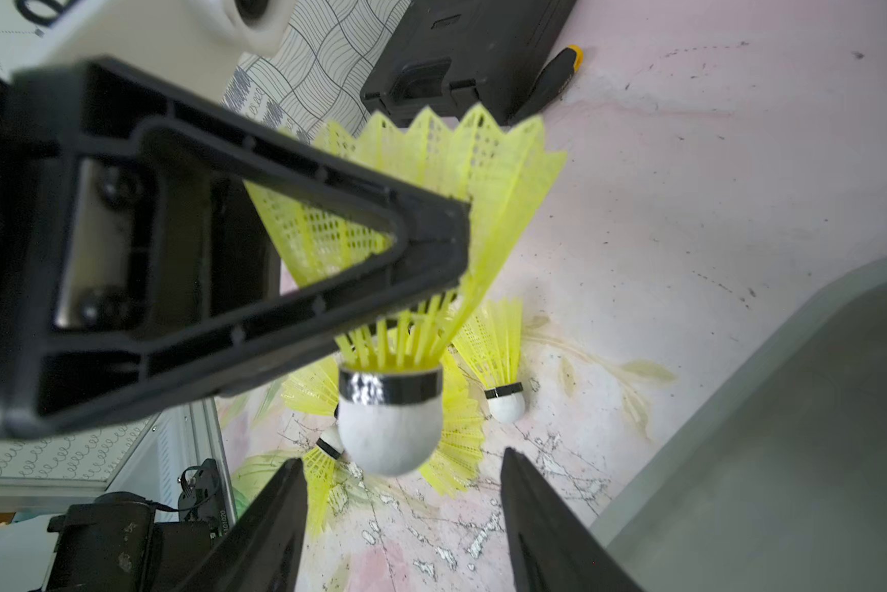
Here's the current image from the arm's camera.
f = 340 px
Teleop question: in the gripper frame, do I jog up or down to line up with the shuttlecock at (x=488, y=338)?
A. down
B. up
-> A. down
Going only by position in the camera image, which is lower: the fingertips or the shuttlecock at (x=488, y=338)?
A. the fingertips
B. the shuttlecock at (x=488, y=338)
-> A. the fingertips
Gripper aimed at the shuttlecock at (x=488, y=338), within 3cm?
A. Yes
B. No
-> B. No
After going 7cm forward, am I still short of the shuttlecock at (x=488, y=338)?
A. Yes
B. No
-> A. Yes
